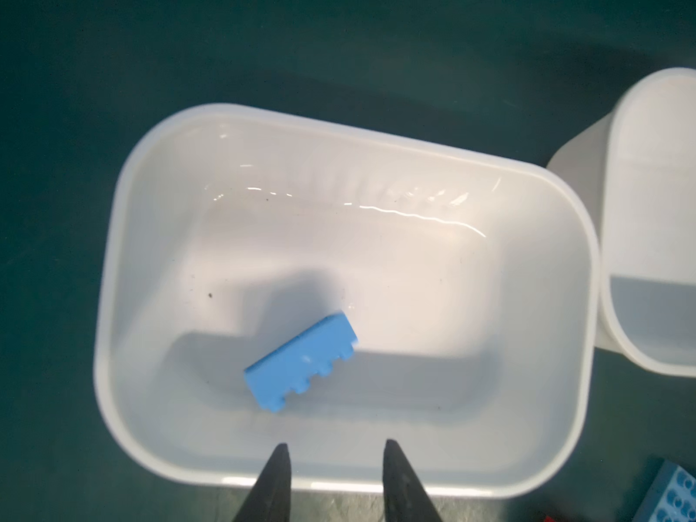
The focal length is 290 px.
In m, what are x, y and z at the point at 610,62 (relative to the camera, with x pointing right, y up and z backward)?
(0.209, 0.148, -0.251)

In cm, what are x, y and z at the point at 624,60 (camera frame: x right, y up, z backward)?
(22.1, 15.0, -25.3)

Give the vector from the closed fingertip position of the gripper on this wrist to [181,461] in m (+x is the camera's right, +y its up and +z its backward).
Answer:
(-0.075, -0.033, -0.038)

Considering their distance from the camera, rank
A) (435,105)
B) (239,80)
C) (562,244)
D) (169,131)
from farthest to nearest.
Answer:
(435,105) > (239,80) > (562,244) > (169,131)

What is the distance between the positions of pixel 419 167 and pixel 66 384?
0.250 m

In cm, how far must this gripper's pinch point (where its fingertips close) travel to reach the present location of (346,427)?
9.6

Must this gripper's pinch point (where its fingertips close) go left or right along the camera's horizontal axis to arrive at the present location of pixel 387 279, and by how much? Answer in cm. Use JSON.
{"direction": "right", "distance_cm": 3.2}

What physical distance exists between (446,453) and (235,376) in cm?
13.5

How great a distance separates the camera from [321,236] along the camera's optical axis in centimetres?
20.0

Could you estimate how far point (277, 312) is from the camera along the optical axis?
7.55 inches

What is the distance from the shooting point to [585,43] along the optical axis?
0.249 metres

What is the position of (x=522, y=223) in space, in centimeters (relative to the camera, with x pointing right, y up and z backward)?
(10.6, 2.0, -18.4)

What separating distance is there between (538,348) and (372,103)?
0.609 ft

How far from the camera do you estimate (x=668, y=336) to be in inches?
9.61

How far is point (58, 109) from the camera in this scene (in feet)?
0.603

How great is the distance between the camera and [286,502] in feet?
0.251

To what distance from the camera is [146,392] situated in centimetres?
14.6

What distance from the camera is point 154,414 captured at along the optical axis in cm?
14.5

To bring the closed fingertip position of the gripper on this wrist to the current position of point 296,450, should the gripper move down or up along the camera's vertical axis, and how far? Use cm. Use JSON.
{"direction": "down", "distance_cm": 4.1}

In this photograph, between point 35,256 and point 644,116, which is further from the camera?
point 644,116

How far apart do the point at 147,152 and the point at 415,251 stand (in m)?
0.165

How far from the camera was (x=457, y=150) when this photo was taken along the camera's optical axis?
0.160m

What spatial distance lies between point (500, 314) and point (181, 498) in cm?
24.3

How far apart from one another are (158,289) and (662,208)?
37.2cm

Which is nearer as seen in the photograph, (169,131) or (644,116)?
(169,131)

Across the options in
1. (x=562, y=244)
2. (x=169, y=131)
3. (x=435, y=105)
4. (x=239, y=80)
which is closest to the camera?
(x=169, y=131)

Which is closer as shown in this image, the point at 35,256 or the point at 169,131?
the point at 169,131
